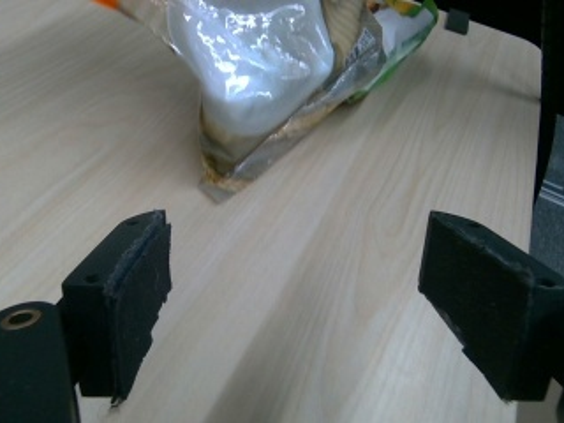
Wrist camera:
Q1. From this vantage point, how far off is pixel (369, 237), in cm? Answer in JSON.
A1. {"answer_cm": 20.0}

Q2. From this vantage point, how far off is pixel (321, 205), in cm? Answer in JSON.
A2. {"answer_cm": 20.7}

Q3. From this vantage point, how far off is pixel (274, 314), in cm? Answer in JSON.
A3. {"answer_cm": 16.6}

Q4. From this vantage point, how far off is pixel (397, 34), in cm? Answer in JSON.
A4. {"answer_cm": 25.9}

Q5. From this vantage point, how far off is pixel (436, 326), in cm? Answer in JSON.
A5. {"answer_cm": 17.5}

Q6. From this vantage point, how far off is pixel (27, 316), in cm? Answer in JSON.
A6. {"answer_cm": 6.4}

